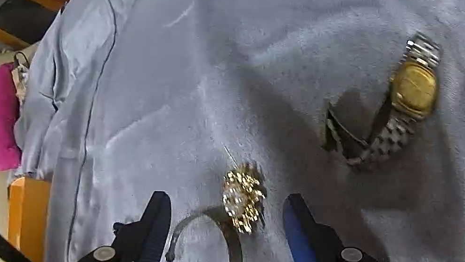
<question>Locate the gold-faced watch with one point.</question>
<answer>column 411, row 87</answer>
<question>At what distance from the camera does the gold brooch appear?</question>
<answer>The depth is 15.3 centimetres.</answer>
